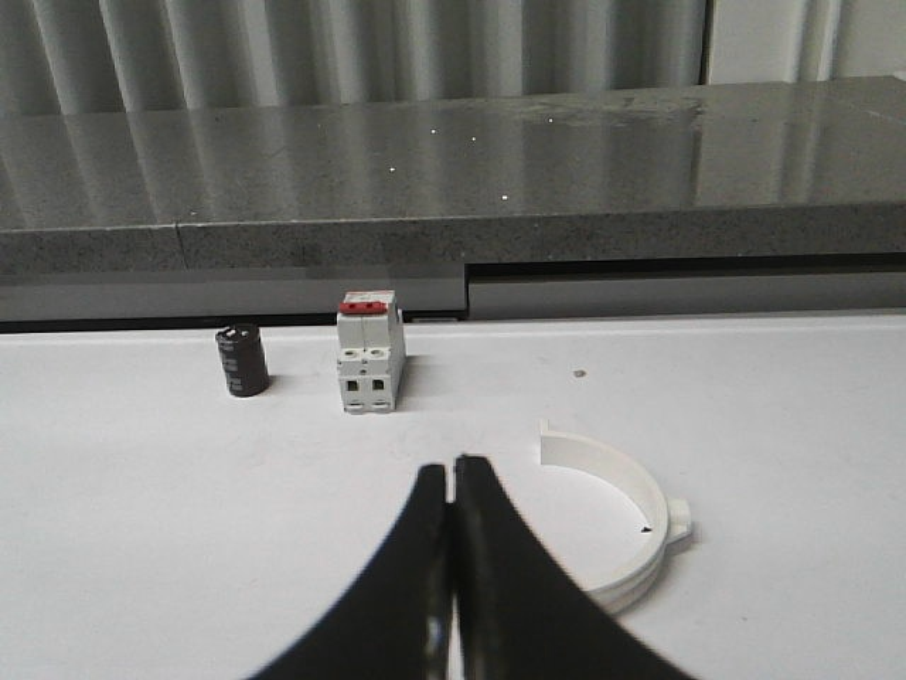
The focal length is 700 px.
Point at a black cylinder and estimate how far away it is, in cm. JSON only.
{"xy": [241, 347], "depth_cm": 48.8}
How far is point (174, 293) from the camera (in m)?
0.597
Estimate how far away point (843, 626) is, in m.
0.307
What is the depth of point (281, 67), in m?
1.050
